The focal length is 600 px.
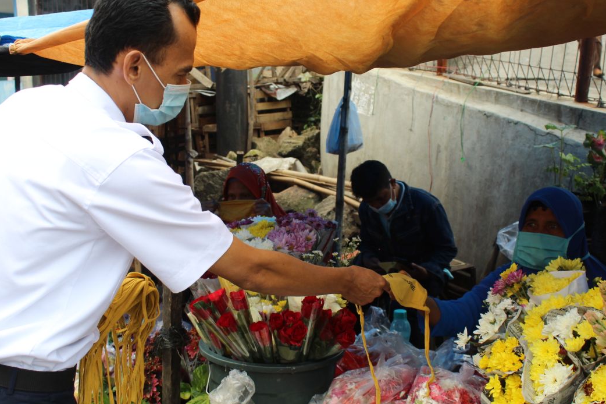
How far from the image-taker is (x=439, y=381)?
87.4 inches

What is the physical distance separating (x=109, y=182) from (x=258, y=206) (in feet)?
10.7

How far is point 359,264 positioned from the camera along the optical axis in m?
4.81

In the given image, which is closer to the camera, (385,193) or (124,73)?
(124,73)

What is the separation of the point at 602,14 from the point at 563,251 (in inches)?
46.6

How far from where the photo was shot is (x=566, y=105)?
5.13 meters

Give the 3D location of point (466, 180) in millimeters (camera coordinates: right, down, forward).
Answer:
(1705, -229, 6354)

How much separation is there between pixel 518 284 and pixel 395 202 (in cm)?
223

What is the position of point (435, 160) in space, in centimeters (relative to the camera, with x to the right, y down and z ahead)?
(154, -48, 704)

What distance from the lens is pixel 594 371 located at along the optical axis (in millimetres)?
1697

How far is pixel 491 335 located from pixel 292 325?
74 cm

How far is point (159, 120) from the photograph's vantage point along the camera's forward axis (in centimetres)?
187

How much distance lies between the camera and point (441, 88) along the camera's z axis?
7.25 metres

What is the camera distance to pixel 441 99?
698 cm

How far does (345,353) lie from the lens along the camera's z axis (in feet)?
8.78

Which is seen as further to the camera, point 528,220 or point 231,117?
point 231,117

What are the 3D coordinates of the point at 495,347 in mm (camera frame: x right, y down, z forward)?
(642, 485, 2039)

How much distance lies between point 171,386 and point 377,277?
1486mm

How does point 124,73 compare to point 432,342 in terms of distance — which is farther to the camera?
point 432,342

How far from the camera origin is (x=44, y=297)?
1507 mm

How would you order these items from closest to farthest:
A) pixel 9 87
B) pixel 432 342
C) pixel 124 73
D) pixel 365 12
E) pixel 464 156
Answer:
pixel 124 73
pixel 365 12
pixel 432 342
pixel 464 156
pixel 9 87

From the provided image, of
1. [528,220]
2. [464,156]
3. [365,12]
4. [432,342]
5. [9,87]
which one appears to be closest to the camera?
[365,12]

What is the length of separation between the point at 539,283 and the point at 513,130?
3614mm
